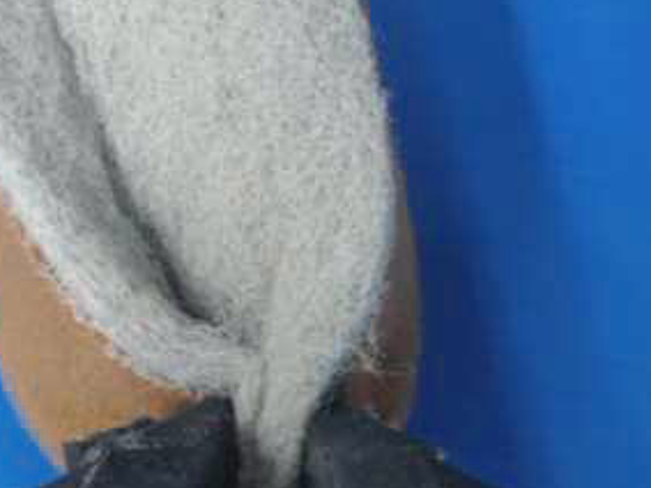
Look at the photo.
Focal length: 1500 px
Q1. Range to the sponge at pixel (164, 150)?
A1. ~6.4 in

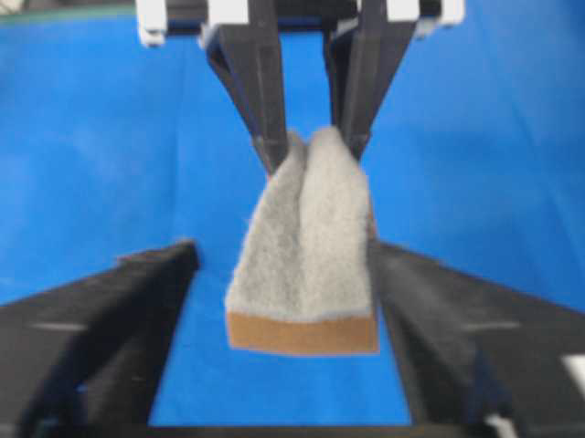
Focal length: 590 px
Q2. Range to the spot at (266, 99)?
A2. ~10.6 in

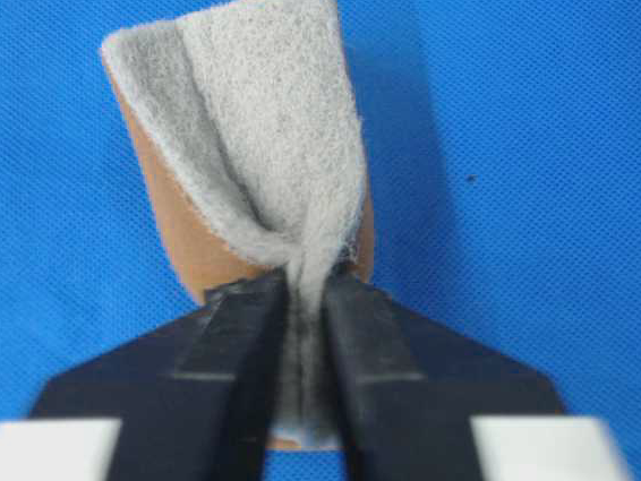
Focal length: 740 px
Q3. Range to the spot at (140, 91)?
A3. ~6.3 in

